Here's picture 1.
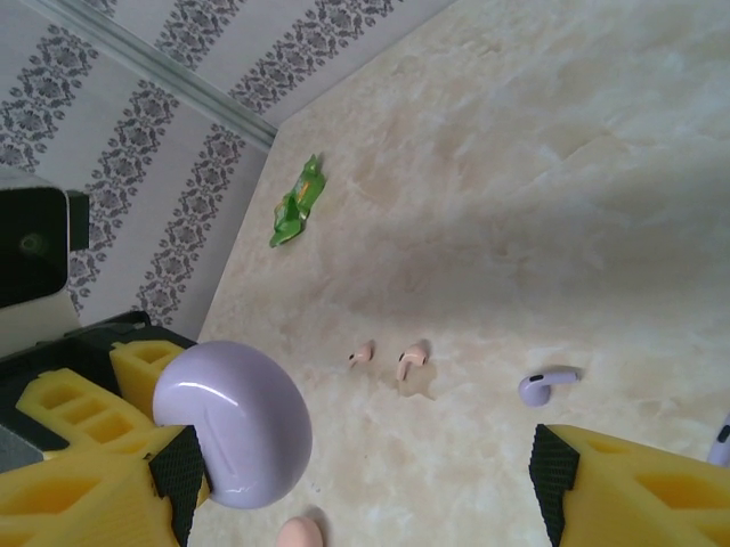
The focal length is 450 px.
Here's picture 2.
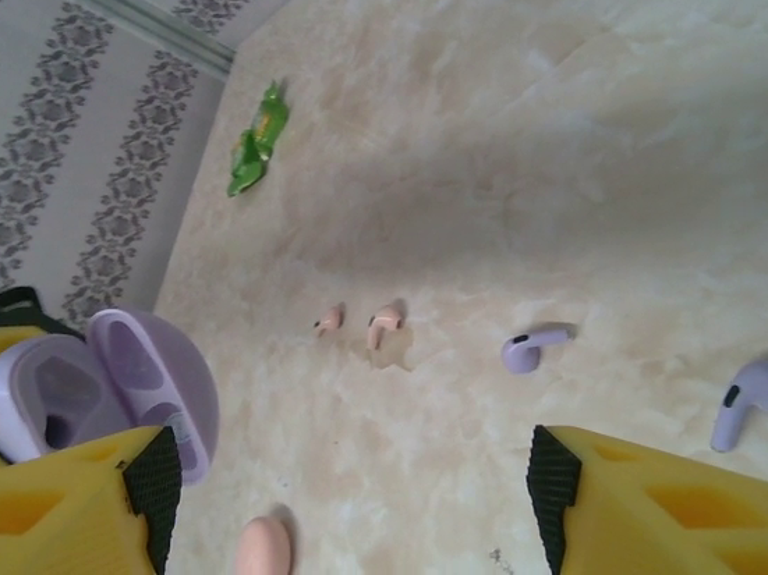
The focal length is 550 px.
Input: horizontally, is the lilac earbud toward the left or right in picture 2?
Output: right
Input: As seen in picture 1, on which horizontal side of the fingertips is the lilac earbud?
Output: right
